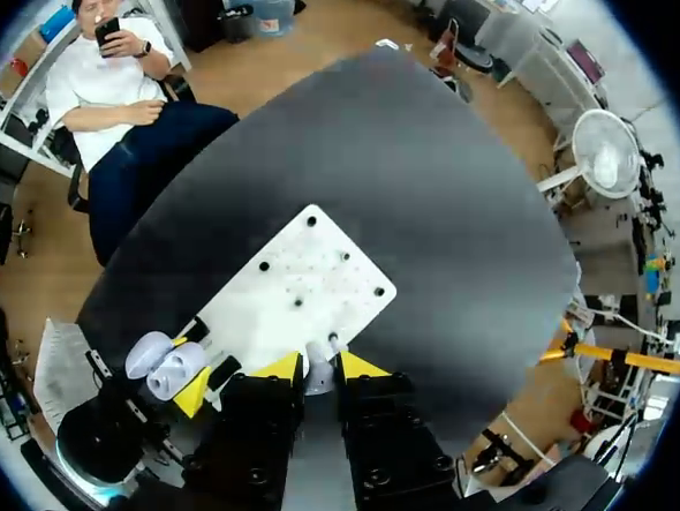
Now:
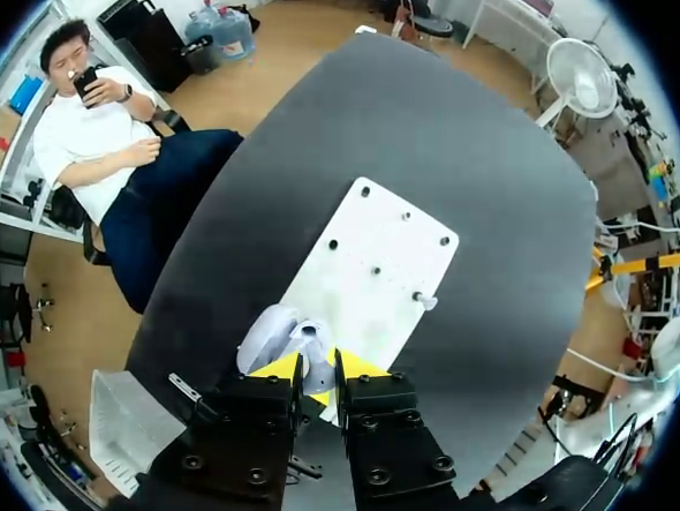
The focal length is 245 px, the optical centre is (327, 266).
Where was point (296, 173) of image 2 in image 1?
[254, 184]
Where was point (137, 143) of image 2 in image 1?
[140, 103]
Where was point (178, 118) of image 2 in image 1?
[185, 86]
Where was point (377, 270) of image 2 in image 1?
[299, 302]
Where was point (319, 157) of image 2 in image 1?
[281, 172]
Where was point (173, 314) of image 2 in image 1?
[120, 287]
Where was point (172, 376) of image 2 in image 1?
[93, 352]
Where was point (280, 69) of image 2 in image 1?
[308, 59]
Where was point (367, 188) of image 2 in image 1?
[313, 218]
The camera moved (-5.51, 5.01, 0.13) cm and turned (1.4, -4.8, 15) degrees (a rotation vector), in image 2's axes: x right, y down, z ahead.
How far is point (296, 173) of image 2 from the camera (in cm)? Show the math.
Match in image 1: (254, 184)
Lens distortion: small
Corrected for the turn = (254, 184) rotated by (-1.4, 4.8, -15) degrees = (259, 211)
Disparity in y = 211 - 173 = 38 px
Pixels from centre = 211 - 266 = -55 px
Depth = (focal length * move down - pixels from centre * move ahead) / disparity = (245 * 5.01 - (-55) * 0.13) / 38 = (1227.45 - (-7.15)) / 38 = 1234.6 / 38 = 32.5 cm
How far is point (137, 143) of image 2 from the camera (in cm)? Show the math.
Match in image 1: (140, 103)
Lens distortion: too large to triangulate
Estimated depth ~ 53.6 cm
